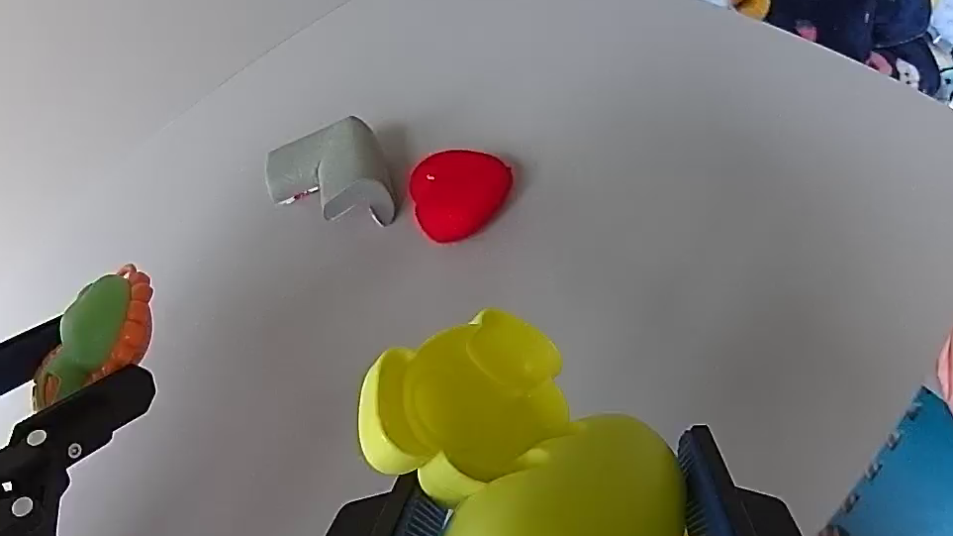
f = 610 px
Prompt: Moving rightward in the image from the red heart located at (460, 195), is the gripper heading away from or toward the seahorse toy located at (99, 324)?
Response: Away from

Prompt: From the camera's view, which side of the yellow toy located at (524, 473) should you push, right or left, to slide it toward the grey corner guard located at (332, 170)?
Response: Right

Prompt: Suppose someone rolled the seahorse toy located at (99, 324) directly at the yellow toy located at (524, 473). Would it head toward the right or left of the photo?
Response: Right

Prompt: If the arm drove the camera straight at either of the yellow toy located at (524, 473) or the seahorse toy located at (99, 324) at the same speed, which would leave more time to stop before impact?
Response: The seahorse toy

